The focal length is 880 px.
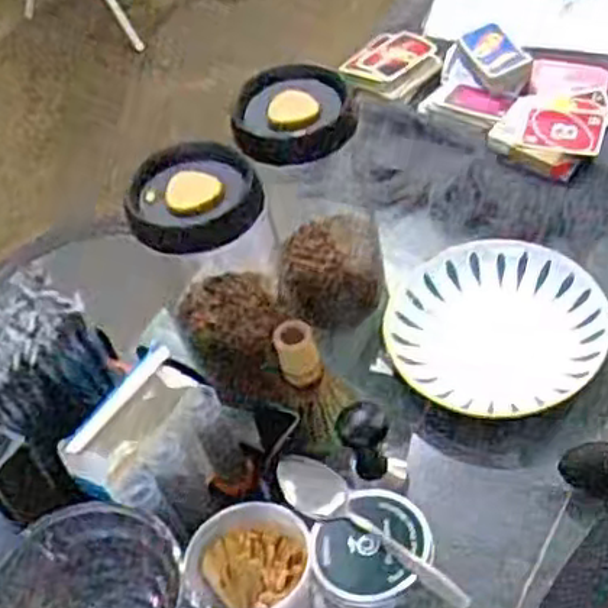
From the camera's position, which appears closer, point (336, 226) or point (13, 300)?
point (13, 300)

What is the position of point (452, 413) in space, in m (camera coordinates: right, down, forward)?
(0.129, 0.095, 0.756)

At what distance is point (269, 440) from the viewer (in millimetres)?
720

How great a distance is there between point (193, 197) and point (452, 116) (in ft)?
1.48

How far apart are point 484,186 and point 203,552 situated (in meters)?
0.52

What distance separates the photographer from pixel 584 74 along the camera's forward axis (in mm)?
1056

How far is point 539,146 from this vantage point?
0.94 m

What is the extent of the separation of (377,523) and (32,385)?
0.25 meters

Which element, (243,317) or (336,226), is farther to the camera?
(336,226)

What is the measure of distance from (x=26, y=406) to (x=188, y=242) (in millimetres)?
162

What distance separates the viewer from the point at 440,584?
1.965ft

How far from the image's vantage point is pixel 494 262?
2.817 ft

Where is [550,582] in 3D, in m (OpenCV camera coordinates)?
(0.192, 0.217, 0.655)

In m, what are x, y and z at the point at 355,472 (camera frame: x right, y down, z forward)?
(0.044, 0.147, 0.764)

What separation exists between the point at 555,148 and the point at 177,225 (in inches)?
17.85

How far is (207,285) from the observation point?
798mm

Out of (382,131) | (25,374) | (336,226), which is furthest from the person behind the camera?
(382,131)

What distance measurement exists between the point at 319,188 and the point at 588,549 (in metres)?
0.50

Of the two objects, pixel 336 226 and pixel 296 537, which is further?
pixel 336 226

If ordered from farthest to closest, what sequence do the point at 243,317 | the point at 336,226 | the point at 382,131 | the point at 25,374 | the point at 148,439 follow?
the point at 382,131 > the point at 336,226 > the point at 243,317 > the point at 148,439 > the point at 25,374

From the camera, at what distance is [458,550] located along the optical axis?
69.1 centimetres

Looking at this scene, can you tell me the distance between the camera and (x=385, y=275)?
855 millimetres

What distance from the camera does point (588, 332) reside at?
800mm
